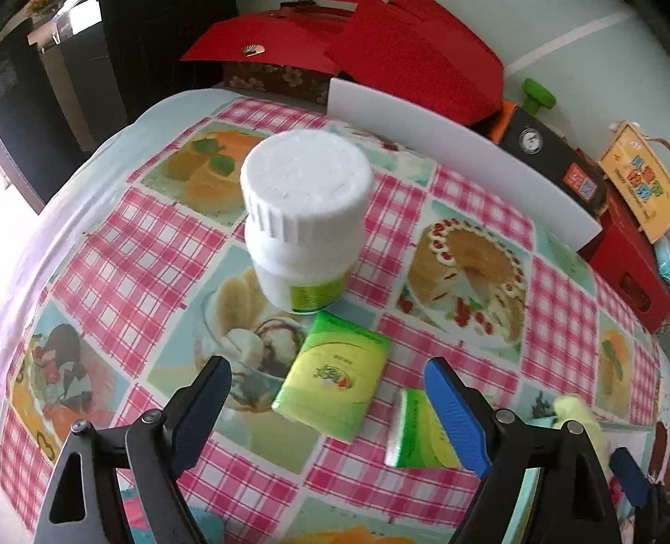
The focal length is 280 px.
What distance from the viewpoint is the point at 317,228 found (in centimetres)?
9.3

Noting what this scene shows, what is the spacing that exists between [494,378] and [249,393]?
16.9 centimetres

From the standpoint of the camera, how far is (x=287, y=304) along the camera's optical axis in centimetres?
15.2

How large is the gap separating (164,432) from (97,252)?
0.634 ft

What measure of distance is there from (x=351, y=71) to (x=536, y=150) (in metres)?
0.241

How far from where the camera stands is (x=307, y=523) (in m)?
0.110

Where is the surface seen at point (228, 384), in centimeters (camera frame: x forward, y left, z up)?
(10.2, 4.4, -4.6)

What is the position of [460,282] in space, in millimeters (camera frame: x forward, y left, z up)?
(201, -98, -7)

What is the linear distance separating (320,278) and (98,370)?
0.556 ft

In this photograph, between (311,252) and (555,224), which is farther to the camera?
(555,224)

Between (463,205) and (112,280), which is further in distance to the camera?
(463,205)

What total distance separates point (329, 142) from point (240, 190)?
0.441 ft

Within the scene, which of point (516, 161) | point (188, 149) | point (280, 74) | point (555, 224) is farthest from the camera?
point (280, 74)

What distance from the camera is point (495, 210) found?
24.1 centimetres

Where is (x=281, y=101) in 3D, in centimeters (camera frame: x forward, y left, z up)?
(44.2, 9.6, 32.3)

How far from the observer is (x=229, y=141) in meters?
0.240

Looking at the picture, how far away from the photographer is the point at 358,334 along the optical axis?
0.150 metres

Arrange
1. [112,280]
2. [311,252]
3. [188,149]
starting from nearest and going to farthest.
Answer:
[311,252]
[112,280]
[188,149]

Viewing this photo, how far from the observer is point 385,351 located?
14.9 centimetres

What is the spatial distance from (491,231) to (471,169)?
10.8 centimetres

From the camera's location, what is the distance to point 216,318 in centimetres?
16.5

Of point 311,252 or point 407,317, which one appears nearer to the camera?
point 311,252

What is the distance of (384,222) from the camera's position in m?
0.217
